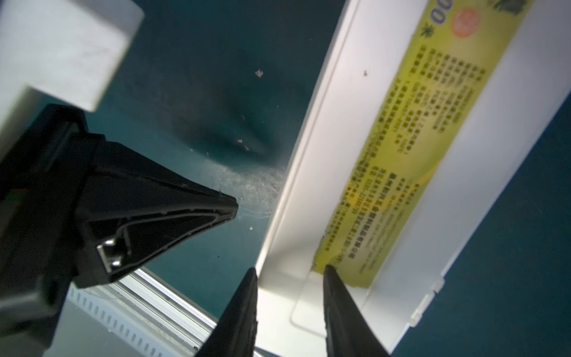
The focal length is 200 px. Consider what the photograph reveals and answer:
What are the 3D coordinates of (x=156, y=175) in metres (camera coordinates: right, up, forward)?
(-0.069, -0.001, 0.108)

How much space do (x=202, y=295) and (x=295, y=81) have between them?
246 mm

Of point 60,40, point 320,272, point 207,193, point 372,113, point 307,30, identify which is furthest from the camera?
point 307,30

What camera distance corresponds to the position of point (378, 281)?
0.10m

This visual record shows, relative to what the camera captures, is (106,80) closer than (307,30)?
Yes

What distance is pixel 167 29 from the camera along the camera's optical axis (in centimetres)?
18.0

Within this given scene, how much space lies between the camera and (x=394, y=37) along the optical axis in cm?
6.9

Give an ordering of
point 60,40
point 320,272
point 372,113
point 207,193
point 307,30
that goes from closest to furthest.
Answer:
point 60,40, point 372,113, point 320,272, point 207,193, point 307,30

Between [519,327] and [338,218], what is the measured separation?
0.23m

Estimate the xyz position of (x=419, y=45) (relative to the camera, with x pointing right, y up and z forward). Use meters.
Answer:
(0.047, 0.041, 0.069)

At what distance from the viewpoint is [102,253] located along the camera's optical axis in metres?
0.10

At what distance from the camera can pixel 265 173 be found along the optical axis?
0.627ft

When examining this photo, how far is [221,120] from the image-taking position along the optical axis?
0.19 m

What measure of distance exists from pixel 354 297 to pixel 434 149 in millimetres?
73

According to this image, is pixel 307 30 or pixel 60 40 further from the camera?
pixel 307 30

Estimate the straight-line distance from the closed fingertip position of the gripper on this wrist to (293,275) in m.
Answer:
0.006

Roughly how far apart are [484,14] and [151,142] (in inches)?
9.89

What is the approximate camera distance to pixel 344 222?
8.8cm

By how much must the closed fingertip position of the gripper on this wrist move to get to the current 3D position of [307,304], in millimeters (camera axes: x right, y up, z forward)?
(11, -11, 6)

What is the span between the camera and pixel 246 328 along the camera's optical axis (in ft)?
0.25

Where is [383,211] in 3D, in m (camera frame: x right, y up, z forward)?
(0.043, -0.015, 0.086)

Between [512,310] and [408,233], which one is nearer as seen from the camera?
[408,233]

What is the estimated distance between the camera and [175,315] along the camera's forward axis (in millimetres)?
256

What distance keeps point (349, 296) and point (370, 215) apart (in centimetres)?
3.1

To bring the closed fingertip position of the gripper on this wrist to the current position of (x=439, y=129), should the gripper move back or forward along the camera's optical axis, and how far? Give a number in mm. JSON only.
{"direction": "back", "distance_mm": 19}

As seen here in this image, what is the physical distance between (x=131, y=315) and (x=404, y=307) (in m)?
0.34

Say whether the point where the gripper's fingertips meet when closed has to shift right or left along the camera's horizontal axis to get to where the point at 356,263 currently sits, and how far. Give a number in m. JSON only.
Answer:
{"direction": "right", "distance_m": 0.033}
